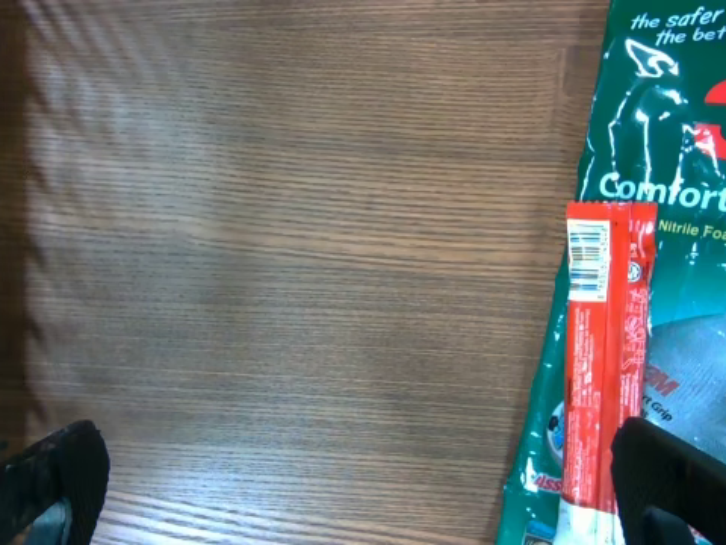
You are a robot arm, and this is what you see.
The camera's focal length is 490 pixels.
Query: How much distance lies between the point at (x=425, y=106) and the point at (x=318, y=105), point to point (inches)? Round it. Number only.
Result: 2
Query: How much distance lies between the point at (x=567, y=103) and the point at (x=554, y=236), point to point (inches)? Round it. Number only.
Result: 2
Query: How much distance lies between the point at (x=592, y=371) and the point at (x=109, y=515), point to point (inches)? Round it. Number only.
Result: 9
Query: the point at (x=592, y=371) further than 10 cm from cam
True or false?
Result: true
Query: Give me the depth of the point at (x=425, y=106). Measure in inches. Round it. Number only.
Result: 8
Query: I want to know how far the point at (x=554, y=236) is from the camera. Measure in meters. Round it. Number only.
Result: 0.21
